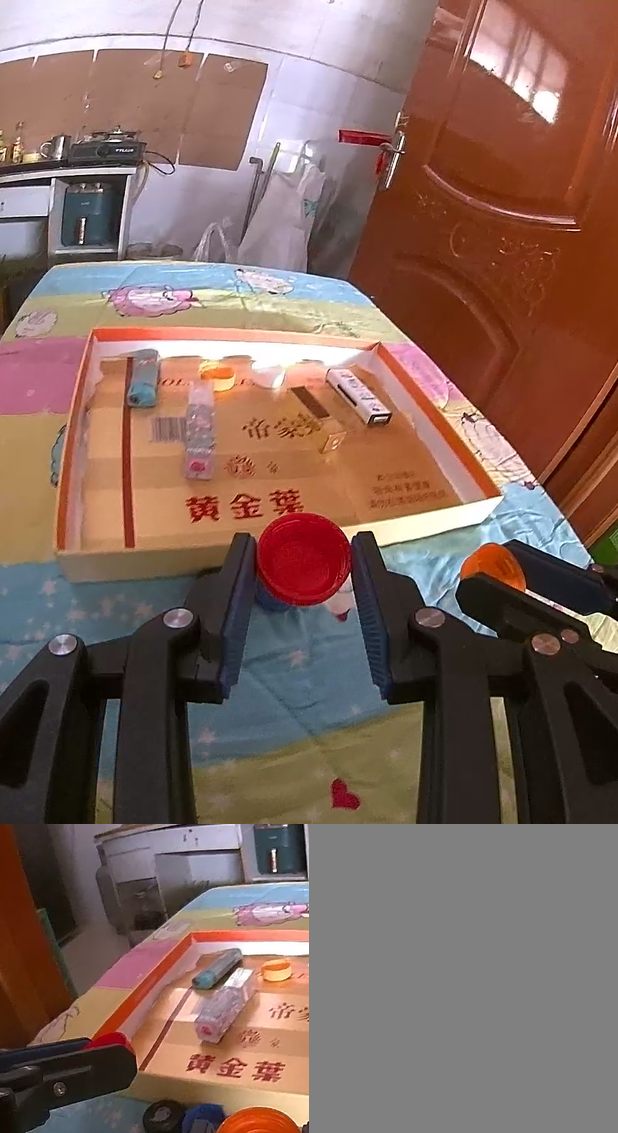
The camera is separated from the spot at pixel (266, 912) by 0.54 meters.
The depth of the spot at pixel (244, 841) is 1.68 meters.
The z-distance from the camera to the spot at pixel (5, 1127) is 0.09 meters.
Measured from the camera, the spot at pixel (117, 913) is 2.41 meters away.
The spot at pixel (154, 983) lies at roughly 0.37 meters from the camera.
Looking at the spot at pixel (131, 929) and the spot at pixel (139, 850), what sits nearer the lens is the spot at pixel (139, 850).
